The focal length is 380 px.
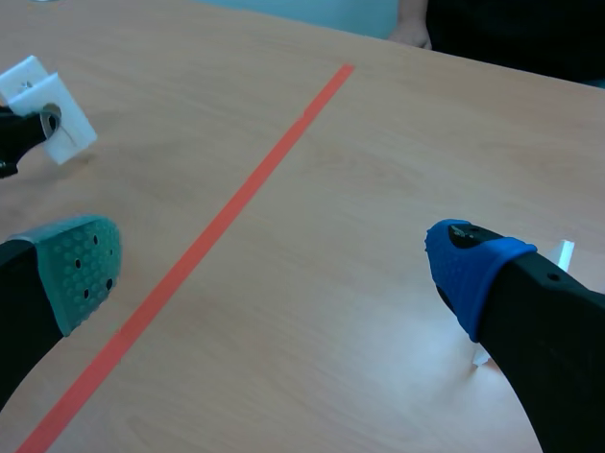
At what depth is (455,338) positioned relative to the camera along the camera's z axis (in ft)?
1.061

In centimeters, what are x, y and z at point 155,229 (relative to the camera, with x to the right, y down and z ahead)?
(-16.1, 0.4, 41.2)

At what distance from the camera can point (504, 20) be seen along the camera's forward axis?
616 mm

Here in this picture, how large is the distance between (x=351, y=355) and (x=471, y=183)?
0.247 meters

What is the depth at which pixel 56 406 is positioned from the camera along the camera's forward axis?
30.7 cm

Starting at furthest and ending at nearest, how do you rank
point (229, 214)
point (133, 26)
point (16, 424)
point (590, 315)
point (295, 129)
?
point (133, 26), point (295, 129), point (229, 214), point (16, 424), point (590, 315)

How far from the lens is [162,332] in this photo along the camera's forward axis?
1.121 feet

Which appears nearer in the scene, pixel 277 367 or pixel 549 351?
pixel 549 351

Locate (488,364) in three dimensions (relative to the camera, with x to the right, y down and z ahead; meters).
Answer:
(0.155, 0.115, 0.308)

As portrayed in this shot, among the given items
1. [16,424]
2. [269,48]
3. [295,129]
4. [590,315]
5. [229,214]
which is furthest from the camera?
[269,48]

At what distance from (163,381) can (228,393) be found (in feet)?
0.186

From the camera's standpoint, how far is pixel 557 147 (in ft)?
1.502

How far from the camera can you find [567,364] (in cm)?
6.7

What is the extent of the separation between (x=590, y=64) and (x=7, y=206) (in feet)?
2.874

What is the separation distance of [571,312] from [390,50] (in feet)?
2.079

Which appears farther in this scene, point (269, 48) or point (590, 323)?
point (269, 48)

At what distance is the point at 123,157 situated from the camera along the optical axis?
0.485 m

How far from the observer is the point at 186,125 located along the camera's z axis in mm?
520

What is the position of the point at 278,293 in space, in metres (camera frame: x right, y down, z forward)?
(-0.022, 0.064, 0.360)

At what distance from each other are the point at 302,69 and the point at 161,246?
0.364 meters

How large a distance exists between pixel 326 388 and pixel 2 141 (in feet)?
1.255

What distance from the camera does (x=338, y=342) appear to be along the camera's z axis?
0.329 metres

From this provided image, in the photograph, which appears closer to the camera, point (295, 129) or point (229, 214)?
point (229, 214)
